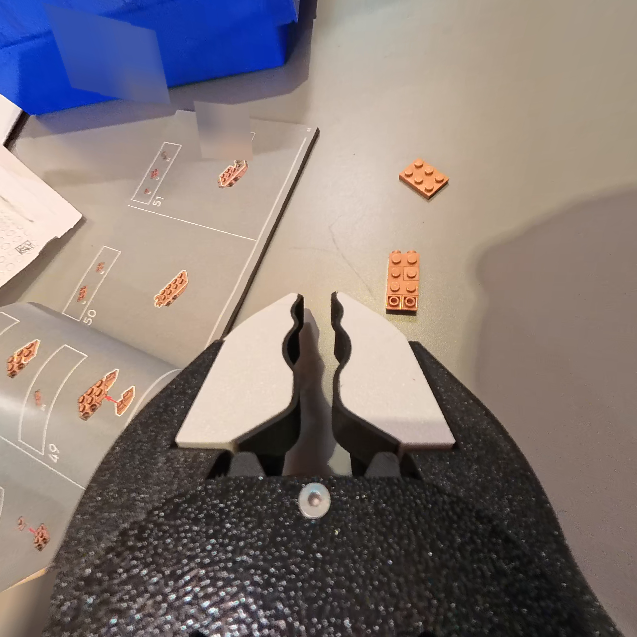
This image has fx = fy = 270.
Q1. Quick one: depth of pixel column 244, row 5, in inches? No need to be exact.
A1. 7 inches

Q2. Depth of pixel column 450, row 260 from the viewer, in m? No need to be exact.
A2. 0.15 metres

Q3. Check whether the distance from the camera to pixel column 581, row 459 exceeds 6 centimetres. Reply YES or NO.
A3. YES

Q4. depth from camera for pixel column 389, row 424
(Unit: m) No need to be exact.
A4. 0.07 metres

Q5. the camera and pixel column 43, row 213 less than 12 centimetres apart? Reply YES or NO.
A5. NO

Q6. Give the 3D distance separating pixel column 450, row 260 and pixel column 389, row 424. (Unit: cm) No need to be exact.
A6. 11 centimetres

